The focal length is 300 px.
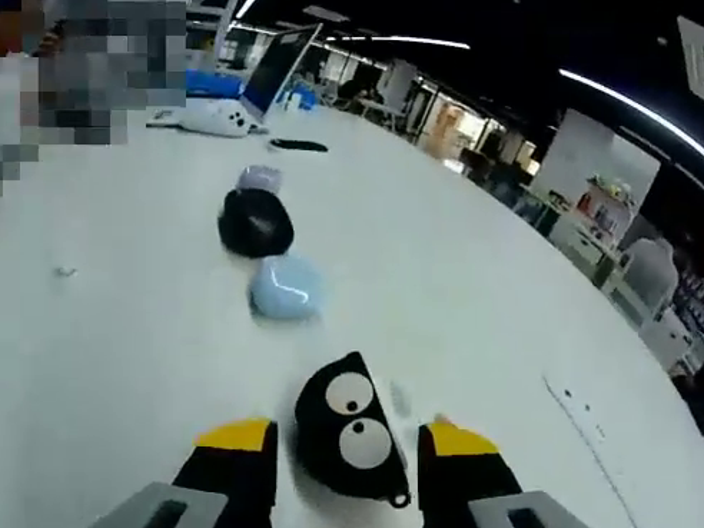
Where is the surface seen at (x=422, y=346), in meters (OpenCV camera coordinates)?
(0.053, 0.061, 0.215)

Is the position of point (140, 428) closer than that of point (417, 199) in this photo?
Yes

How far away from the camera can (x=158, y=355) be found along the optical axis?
0.134m

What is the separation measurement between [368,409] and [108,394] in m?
0.129

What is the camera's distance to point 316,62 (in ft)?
17.329

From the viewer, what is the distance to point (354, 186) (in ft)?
1.493

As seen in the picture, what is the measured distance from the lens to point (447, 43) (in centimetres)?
400.3

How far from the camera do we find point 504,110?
474.0 cm

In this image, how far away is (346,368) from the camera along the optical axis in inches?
5.27

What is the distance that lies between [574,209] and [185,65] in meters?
3.822

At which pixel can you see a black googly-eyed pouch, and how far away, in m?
[346, 447], 0.103 m

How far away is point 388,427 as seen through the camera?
110 mm

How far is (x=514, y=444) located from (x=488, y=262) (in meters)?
0.290

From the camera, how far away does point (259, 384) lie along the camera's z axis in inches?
5.78

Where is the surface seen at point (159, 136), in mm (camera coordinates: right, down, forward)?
(-323, -221, 403)

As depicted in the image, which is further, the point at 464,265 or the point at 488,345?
the point at 464,265

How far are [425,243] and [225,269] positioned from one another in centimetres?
24.8

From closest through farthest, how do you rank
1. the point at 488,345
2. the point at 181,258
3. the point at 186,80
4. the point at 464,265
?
the point at 181,258 → the point at 488,345 → the point at 464,265 → the point at 186,80
